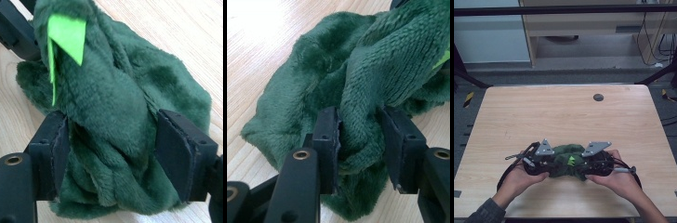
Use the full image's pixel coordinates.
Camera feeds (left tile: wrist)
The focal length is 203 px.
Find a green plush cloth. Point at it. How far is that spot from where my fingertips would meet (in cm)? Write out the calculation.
Where the fingertips would meet: pixel (111, 123), depth ≈ 11.2 cm
Green plush cloth: pixel (108, 106), depth ≈ 10.1 cm
Ahead = object depth - fingertip depth = 10.1 - 11.2 = -1.1 cm
Right of the fingertips ≈ -0.2 cm
Down from the fingertips ≈ -0.9 cm
Straight-line distance = √(ahead² + right² + down²) = √((-1.1)² + (-0.2)² + (-0.9)²) = 1.4 cm
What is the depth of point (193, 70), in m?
0.21
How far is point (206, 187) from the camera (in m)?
0.07
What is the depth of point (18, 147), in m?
0.17
